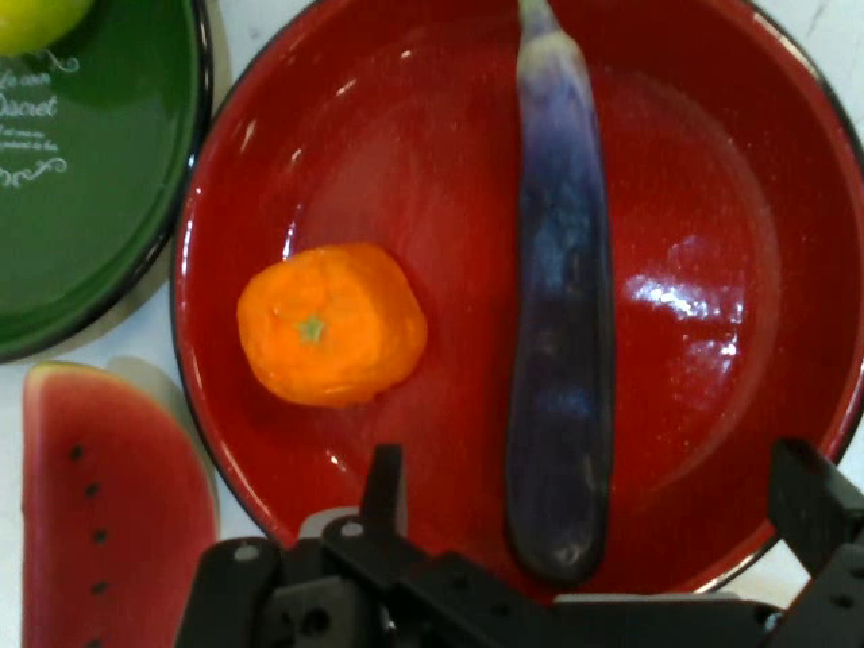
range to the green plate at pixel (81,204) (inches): 13.9
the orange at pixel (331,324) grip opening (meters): 0.066
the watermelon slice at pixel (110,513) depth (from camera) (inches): 11.6
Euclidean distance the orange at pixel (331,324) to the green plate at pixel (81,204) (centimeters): 14.6
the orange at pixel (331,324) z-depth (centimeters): 27.9
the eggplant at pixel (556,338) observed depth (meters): 0.273
